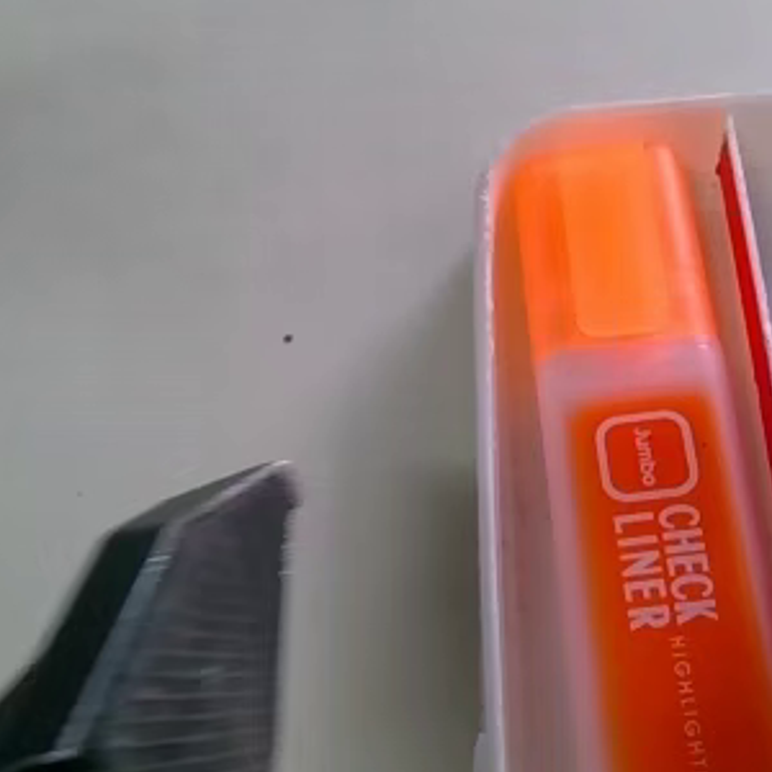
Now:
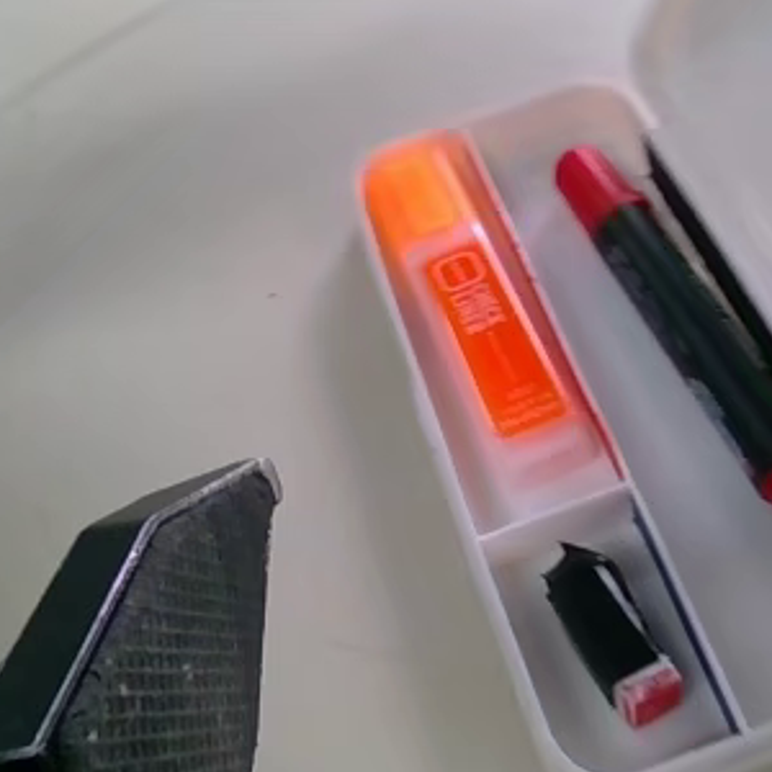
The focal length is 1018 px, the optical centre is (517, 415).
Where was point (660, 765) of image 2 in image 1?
out of view
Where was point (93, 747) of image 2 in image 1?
on the gripper
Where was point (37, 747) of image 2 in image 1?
on the gripper
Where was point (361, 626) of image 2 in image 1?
out of view
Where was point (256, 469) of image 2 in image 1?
on the gripper
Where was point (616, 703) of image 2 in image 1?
out of view
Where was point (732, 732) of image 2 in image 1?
out of view
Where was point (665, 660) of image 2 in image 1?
out of view
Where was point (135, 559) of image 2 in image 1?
on the gripper
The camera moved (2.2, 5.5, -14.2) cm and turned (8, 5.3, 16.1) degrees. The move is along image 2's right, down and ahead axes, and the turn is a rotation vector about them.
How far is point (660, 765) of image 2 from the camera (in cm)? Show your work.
Same point in image 1: out of view, so can't triangulate
Depth by eye ≈ 19.2 cm
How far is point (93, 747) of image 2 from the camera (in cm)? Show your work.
Same point in image 1: it moves with the camera, so can't triangulate
Depth by eye ≈ 6.4 cm
